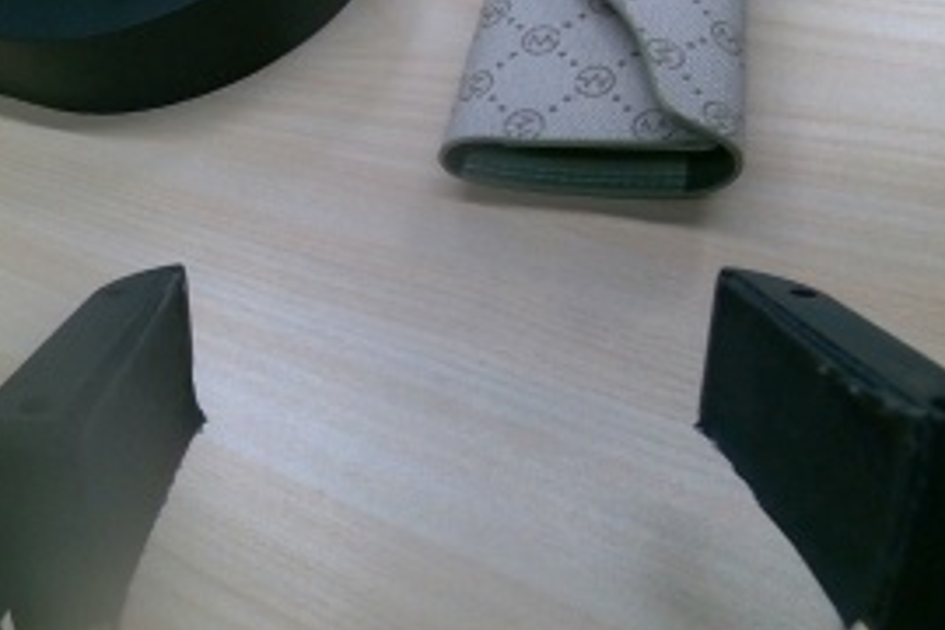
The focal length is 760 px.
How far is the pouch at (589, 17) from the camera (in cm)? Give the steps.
Real size ≈ 6.0 cm
Edges: (481, 15), (743, 22)
Size in pixels = sqrt((743 - 481)^2 + (22 - 15)^2) = 262 px
Depth = focal length * real size / size in pixels = 760 * 6.0 / 262 = 17.4 cm
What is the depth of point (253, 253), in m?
0.188
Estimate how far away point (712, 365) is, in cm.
9.9
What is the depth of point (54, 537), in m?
0.068
